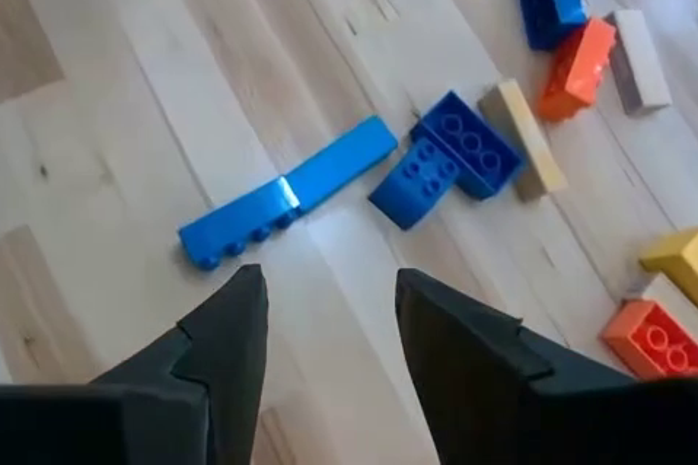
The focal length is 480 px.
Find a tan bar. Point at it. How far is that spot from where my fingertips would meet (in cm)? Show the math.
Where the fingertips would meet: at (337, 285), depth ≈ 10.9 cm
Tan bar: at (522, 136), depth ≈ 29.4 cm
Ahead = object depth - fingertip depth = 29.4 - 10.9 = 18.5 cm
Right of the fingertips ≈ 13.3 cm
Down from the fingertips ≈ -6.1 cm
Straight-line distance = √(ahead² + right² + down²) = √(18.5² + 13.3² + (-6.1)²) = 23.6 cm
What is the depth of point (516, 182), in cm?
30.8
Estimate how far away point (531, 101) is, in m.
0.33
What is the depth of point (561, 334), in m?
0.29
